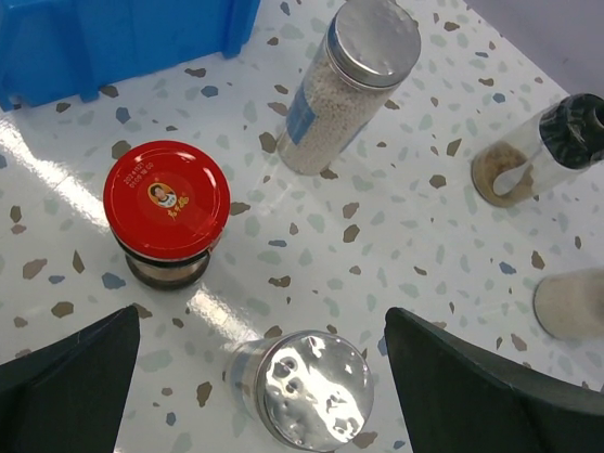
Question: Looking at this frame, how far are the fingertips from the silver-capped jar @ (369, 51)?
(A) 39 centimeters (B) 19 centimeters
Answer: B

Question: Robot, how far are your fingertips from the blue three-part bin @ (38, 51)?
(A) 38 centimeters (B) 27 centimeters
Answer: B

